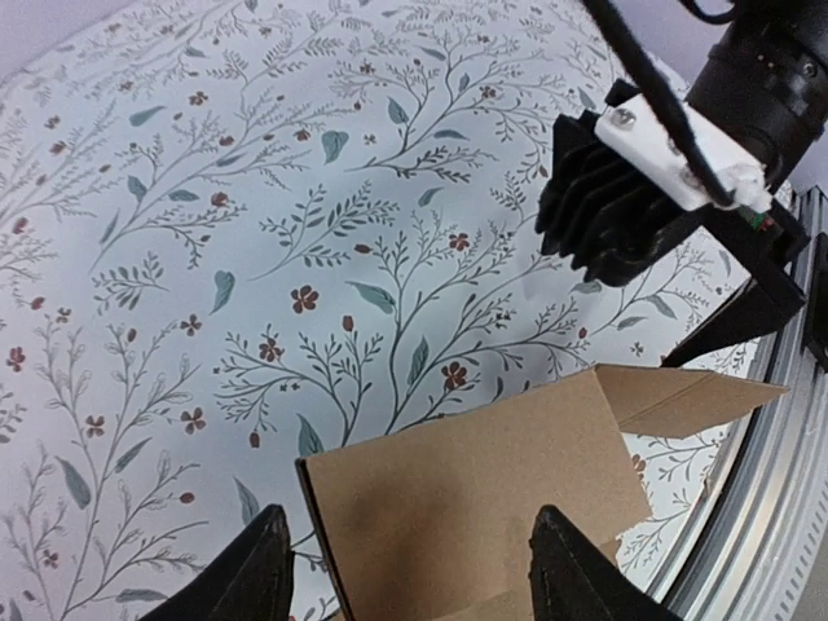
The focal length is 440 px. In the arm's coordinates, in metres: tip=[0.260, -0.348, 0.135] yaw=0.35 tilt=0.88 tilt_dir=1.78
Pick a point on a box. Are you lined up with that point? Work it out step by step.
Box: at (423, 511)
Going straight down, the gripper lands at: (396, 524)
Error right in the image ≈ 0.008 m
Error up in the image ≈ 0.005 m
Image right, in the arm's axes = (cos(yaw), sin(yaw)) = (cos(0.35), sin(0.35)) = (0.939, 0.343)
Image up, in the arm's axes = (-sin(yaw), cos(yaw)) = (-0.343, 0.939)
Move = error right × image right + error up × image up = 0.008 × (0.939, 0.343) + 0.005 × (-0.343, 0.939) = (0.006, 0.007) m
Target = tip + move = (0.260, -0.348) + (0.006, 0.007) = (0.266, -0.341) m
Length of the move = √(0.006² + 0.007²) = 0.009 m
Lined up (within 0.02 m)? 0.009 < 0.02, so yes
